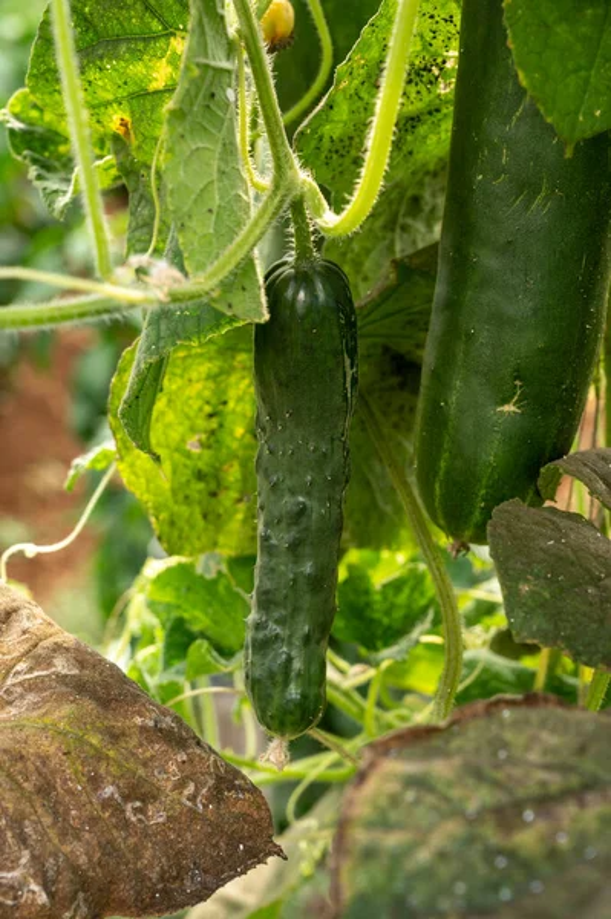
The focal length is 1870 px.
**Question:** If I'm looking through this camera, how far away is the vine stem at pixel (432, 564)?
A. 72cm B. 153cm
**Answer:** A.

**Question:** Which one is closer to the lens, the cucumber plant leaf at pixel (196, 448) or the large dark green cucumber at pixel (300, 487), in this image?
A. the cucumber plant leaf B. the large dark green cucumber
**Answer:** B.

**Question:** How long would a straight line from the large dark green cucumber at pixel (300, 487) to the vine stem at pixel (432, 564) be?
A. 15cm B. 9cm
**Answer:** B.

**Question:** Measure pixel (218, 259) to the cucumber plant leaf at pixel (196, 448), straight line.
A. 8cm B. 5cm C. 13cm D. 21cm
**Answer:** D.

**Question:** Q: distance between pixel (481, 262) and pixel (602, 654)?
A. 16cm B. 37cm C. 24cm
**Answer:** A.

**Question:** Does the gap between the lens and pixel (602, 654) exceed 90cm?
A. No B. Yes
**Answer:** A.

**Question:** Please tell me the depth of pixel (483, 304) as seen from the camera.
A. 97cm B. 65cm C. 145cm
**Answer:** B.

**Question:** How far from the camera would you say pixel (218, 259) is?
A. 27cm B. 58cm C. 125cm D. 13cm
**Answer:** B.

